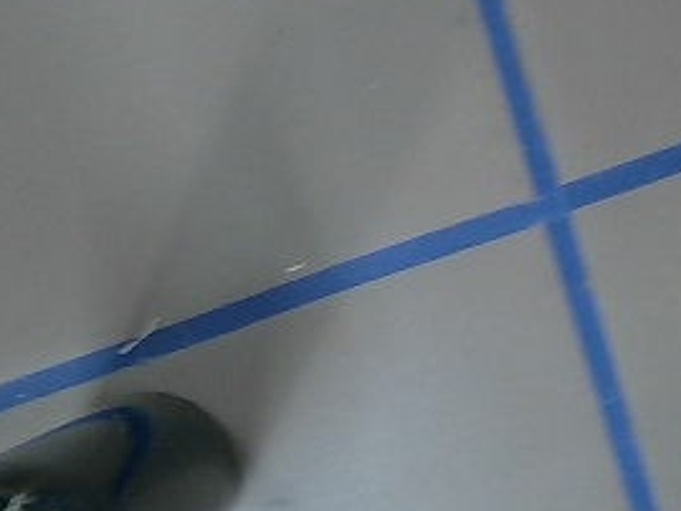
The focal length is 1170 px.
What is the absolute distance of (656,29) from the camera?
0.420 m

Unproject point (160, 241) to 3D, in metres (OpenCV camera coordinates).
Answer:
(-0.066, -0.005, 0.437)

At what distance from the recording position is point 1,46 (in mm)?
439

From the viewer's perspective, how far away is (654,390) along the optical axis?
1.395ft

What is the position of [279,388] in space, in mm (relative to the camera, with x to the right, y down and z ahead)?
(-23, 50, 436)

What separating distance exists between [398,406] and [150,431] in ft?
0.317

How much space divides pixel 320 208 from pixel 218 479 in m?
0.105

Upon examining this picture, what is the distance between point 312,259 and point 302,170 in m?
0.032

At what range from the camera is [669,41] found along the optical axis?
0.420 meters

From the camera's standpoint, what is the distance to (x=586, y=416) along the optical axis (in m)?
0.427

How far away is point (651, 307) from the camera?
42.4cm

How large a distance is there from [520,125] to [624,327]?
0.271 feet

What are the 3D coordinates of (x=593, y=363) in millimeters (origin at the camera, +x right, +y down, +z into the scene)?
(93, 40, 426)

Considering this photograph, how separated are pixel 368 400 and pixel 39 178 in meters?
0.147

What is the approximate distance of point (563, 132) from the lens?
0.424 meters

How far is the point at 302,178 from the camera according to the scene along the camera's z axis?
1.417 feet

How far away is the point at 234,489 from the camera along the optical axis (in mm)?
438

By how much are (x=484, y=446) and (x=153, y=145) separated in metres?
0.165
